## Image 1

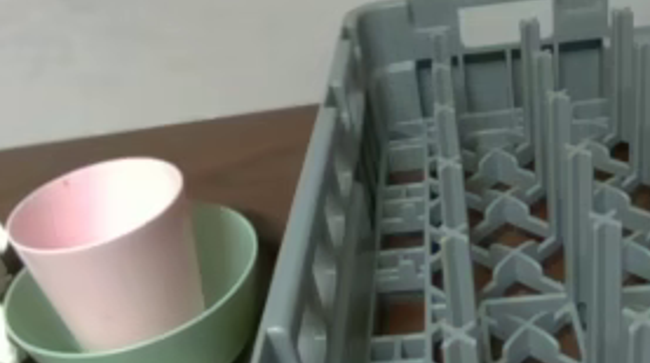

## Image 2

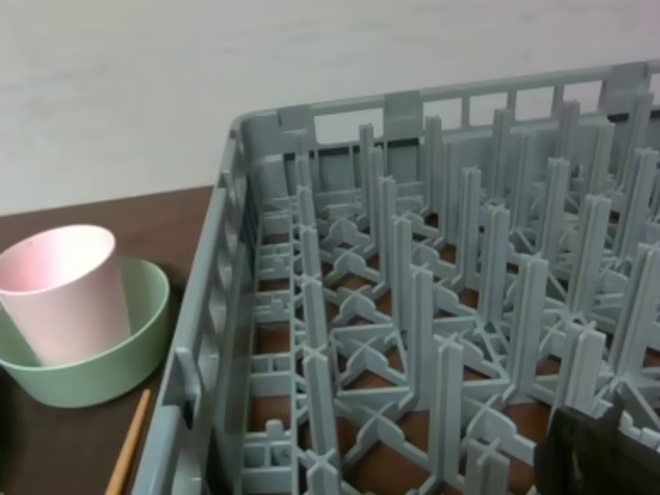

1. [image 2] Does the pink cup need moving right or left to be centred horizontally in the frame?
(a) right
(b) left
(a)
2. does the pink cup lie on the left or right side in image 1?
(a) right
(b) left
(b)
